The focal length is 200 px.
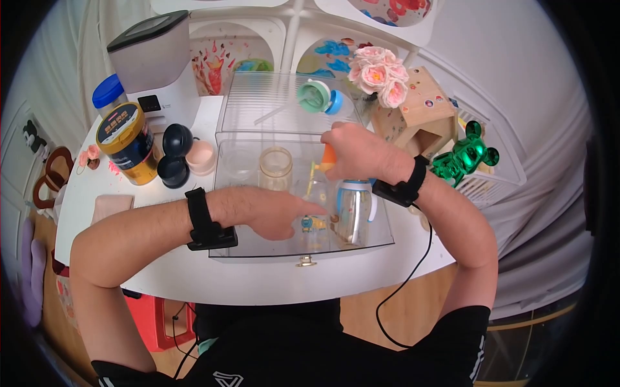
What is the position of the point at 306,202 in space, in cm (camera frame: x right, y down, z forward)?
(1.4, 2.5, 29.4)

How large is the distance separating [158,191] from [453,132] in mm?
843

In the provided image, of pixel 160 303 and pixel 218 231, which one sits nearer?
pixel 218 231

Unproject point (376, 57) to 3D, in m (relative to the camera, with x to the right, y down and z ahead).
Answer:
(0.186, -0.300, 0.363)

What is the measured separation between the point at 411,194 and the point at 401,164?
0.04 m

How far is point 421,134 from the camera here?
591 mm

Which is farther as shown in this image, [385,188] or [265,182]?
[265,182]

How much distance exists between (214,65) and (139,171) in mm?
471

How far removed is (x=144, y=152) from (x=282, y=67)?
0.55 m

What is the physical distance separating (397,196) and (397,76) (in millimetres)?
325

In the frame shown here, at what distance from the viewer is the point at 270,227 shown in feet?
0.76

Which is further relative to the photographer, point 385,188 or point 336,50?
point 336,50

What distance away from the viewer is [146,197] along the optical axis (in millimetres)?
396

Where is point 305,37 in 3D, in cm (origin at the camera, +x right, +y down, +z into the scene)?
(3.0, -53.0, 56.3)

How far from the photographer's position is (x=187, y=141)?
14.48 inches

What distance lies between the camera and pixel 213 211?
0.631ft

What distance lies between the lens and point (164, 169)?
407 mm

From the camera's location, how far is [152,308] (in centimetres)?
45.0

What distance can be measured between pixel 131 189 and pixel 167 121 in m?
0.20

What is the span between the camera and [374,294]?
0.98 m

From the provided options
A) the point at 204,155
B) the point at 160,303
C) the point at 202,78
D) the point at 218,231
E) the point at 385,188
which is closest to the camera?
the point at 218,231

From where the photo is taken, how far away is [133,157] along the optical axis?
31.4 centimetres

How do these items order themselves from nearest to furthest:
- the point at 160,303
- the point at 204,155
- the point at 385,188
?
the point at 385,188, the point at 204,155, the point at 160,303
